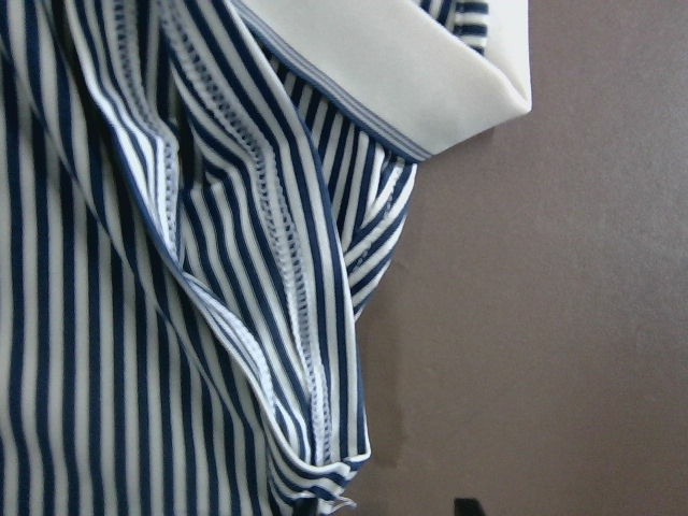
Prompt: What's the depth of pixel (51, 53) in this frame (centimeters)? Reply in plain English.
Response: Pixel (51, 53) has a depth from the camera of 13.2 centimeters.

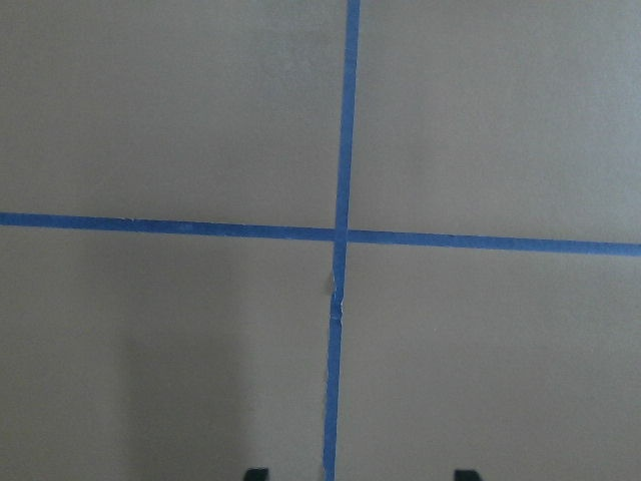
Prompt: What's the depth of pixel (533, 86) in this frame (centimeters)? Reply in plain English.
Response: Pixel (533, 86) has a depth from the camera of 37.8 centimeters.

